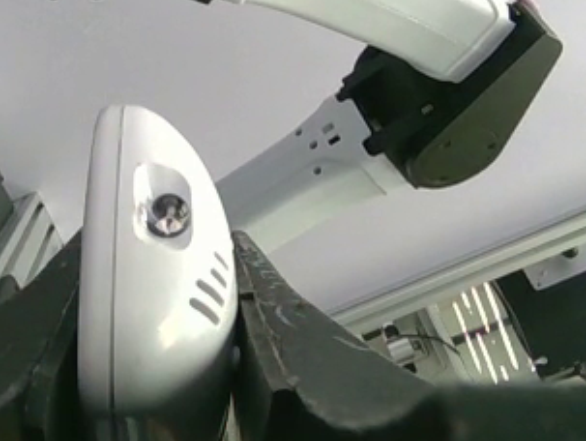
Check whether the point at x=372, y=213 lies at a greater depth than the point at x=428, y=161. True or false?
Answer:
true
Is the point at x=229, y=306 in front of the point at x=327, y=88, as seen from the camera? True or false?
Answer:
true
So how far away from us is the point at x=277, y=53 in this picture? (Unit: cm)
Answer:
84.0cm
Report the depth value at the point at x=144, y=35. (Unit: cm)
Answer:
80.6cm
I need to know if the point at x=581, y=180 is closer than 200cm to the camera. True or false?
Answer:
true
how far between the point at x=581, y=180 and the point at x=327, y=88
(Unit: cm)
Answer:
32.7cm
